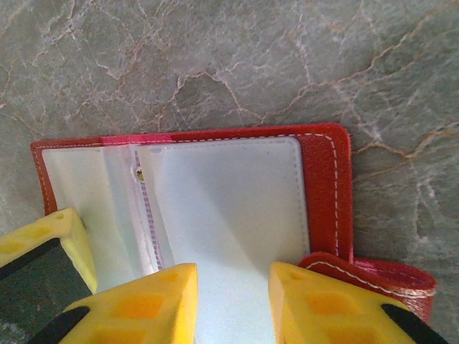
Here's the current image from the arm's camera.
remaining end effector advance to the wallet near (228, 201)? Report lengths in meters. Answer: 0.013
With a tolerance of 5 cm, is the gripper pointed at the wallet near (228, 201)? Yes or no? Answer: Yes
